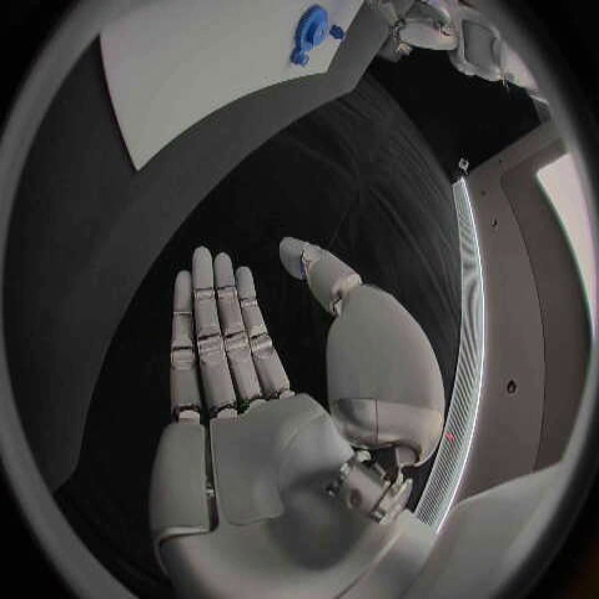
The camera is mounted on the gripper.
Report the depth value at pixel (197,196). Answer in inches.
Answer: 8 inches
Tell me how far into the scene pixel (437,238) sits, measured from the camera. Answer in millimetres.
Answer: 956 millimetres
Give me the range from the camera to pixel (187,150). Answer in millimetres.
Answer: 139 millimetres
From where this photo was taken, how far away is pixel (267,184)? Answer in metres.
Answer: 0.58 metres
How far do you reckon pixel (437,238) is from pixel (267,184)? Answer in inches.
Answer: 49 inches
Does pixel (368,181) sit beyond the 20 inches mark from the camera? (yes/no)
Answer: yes
